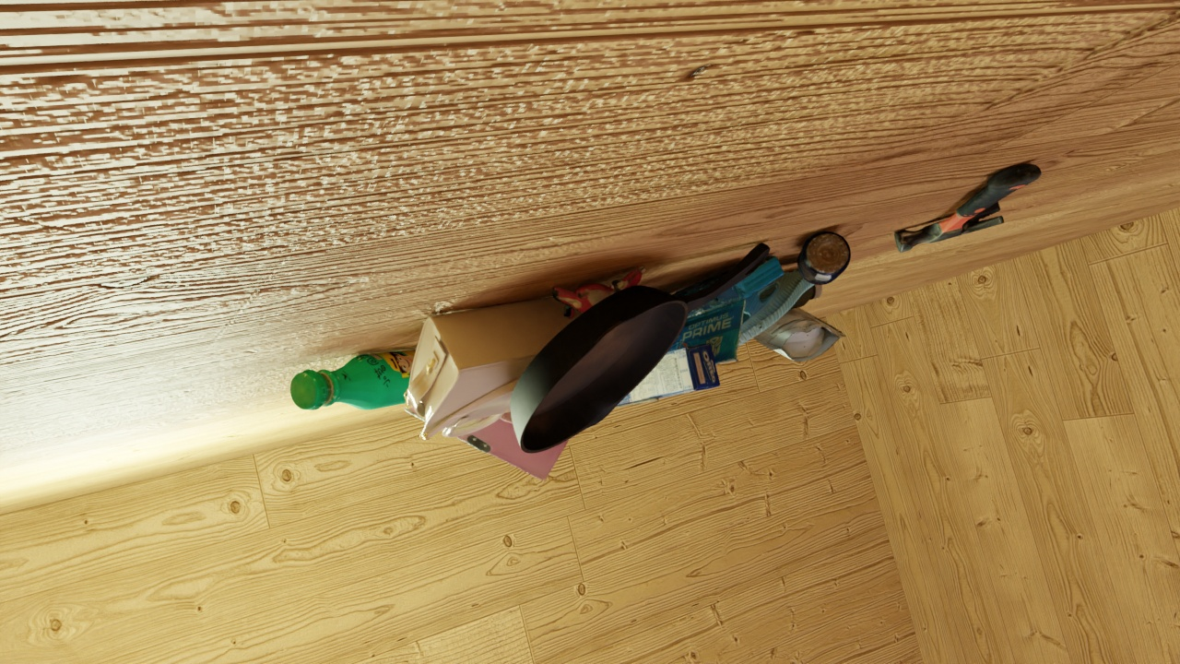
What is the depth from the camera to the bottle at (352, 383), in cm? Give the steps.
Edge pixels: (290, 389), (409, 377)
Actual span across the view: about 14.5 cm
Span in pixels = sqrt((409 - 290)^2 + (389 - 377)^2) = 120 px
Focal length: about 850 px
Depth = focal length * actual span / span in pixels = 850 * 14.5 / 120 = 102.7 cm
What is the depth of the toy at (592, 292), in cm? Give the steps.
Edge pixels: (553, 297), (642, 275)
Actual span across the view: about 9.7 cm
Span in pixels = sqrt((642 - 553)^2 + (297 - 275)^2) = 92 px
Depth = focal length * actual span / span in pixels = 850 * 9.7 / 92 = 89.6 cm
